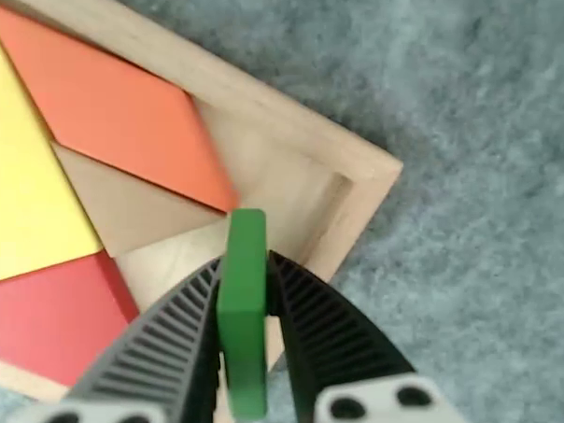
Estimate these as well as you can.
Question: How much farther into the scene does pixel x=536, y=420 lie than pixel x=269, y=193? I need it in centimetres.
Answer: 3.2 centimeters.

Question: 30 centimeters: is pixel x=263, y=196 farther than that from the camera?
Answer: No.

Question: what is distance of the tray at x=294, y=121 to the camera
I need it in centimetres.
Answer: 10.7 centimeters.

